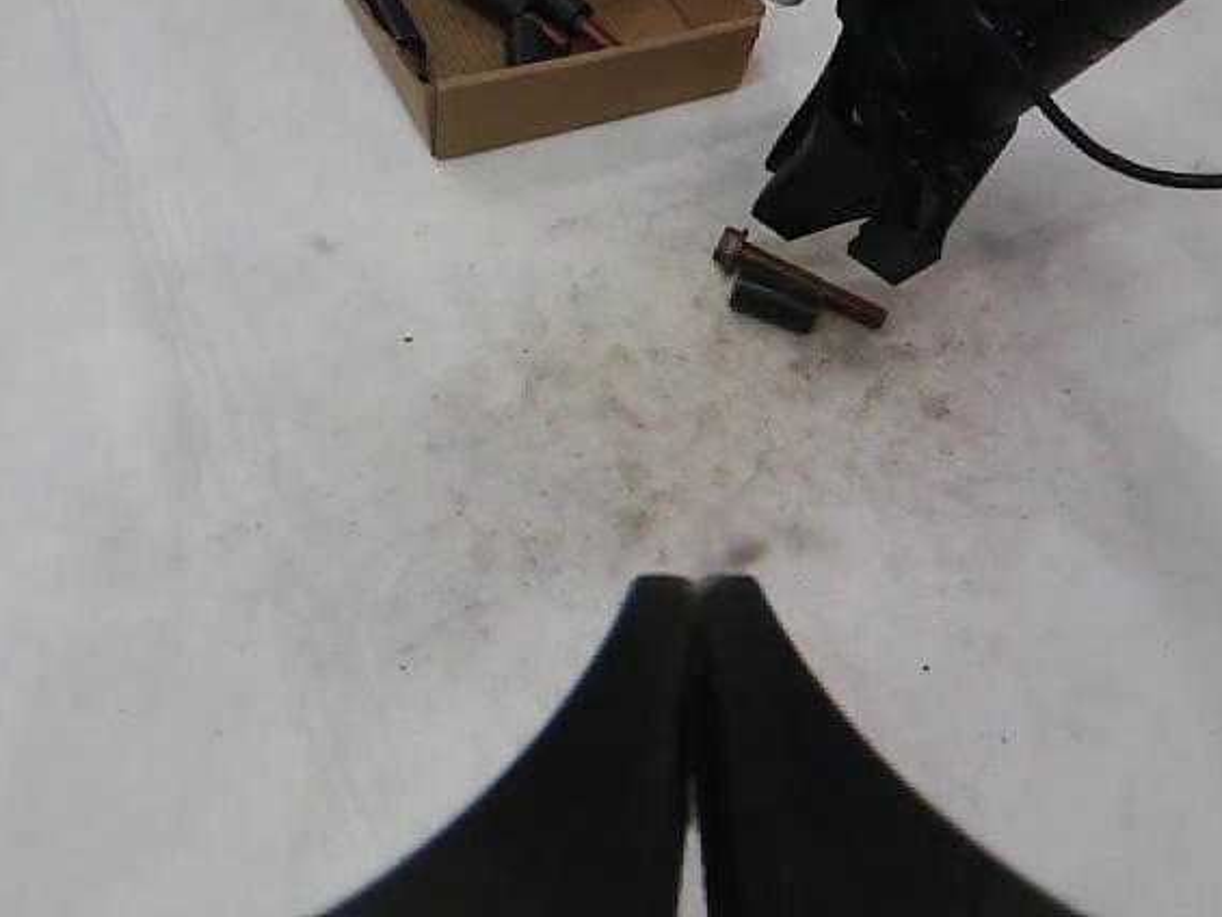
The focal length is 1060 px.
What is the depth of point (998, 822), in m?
0.327
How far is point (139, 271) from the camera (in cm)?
38.3
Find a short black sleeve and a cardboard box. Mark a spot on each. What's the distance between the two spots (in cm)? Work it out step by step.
Short black sleeve: pixel (775, 303), depth ≈ 41.1 cm
Cardboard box: pixel (598, 72), depth ≈ 44.3 cm
Offset in the image plane ≈ 12.0 cm
Depth offset = 44.3 − 41.1 = 3.2 cm
Straight-line distance = √(offset in the image plane² + depth offset²) = √(12.0² + 3.2²) = 12.4 cm
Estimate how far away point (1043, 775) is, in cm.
33.8
